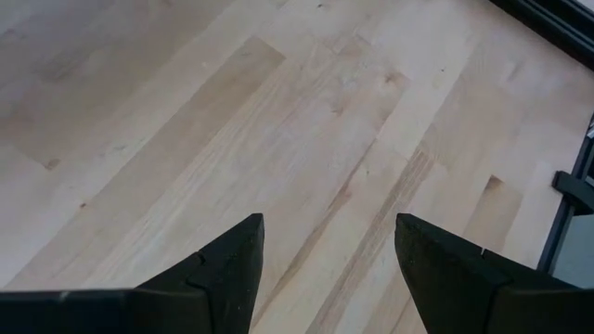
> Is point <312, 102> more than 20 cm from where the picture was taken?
Yes
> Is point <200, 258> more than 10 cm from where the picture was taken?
No
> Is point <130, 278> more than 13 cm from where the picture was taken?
Yes
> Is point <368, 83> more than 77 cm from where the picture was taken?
No
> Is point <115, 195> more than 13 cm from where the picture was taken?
Yes
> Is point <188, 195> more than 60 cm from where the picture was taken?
No
